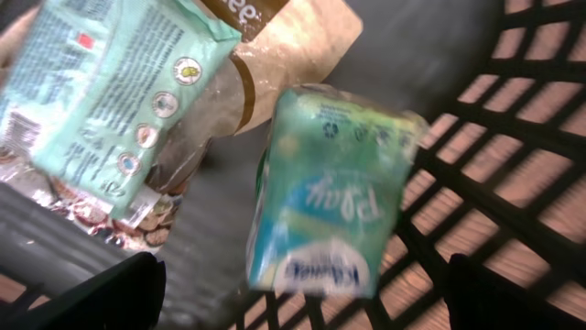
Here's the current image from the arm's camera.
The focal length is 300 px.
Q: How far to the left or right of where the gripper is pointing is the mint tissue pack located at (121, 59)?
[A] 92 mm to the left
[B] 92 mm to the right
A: [A] 92 mm to the left
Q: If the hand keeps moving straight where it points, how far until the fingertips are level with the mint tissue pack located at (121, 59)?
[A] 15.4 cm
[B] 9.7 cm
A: [B] 9.7 cm
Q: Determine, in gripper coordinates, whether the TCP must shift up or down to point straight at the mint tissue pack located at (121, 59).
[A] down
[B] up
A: [B] up
